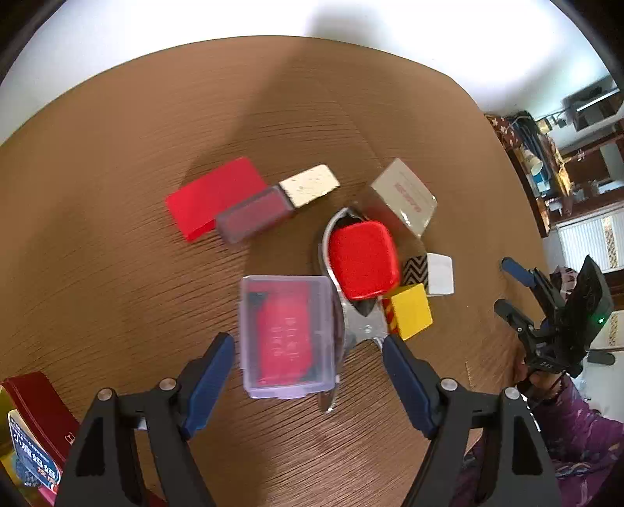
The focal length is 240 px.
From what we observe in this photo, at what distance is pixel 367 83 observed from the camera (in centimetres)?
21.7

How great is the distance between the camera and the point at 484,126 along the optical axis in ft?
1.081

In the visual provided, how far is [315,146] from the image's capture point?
0.173 m

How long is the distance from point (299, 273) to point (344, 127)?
140 millimetres

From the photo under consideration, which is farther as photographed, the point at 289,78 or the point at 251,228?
the point at 289,78

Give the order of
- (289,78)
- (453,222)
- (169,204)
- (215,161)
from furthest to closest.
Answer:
(453,222), (289,78), (215,161), (169,204)

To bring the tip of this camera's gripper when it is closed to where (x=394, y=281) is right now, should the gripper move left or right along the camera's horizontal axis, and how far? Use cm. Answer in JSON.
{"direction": "right", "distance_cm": 4.8}

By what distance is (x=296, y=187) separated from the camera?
136 mm

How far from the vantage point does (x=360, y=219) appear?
0.152m

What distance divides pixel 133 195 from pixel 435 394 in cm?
19.4

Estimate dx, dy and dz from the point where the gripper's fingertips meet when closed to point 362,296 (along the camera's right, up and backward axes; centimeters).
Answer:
(3.1, 1.7, -0.2)

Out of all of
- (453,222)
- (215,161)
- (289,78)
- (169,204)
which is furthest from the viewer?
(453,222)

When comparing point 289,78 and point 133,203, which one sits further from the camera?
point 289,78

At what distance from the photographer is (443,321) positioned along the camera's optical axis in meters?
0.186

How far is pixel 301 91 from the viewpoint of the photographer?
0.181m

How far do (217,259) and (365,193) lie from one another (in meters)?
0.100

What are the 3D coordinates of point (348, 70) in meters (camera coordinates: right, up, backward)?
(0.048, 0.235, -0.212)

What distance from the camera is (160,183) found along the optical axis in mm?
130

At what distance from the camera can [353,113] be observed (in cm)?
19.6

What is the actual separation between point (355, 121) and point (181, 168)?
0.159 meters

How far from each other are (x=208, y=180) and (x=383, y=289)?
119 mm

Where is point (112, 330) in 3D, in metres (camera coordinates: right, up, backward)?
(-0.122, -0.039, -0.106)

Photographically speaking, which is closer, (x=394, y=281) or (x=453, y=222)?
(x=394, y=281)

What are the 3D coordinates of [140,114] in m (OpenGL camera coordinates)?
(-0.138, 0.125, -0.129)

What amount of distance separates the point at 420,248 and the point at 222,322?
6.50 inches

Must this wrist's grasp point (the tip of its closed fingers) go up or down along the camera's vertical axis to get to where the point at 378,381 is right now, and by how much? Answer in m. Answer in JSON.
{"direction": "down", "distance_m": 0.050}

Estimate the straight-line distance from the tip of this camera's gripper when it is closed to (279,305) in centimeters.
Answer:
2.6
